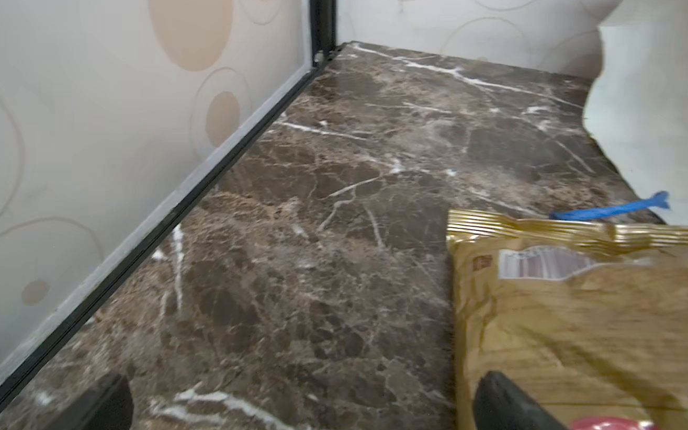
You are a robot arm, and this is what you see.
**Question:** At what distance from the camera does the surface at (624,23) appear (cm)?
**Answer:** 30.5 centimetres.

**Question:** Estimate depth: the surface at (84,150). Use cm.
**Answer:** 23.2 centimetres.

**Question:** Along the viewing direction, how far away is the surface at (413,154) (cm)?
**Answer:** 31.1 centimetres.

**Question:** Find which of the surface at (683,235) and the surface at (156,101) lies farther from the camera.
**Answer:** The surface at (156,101).

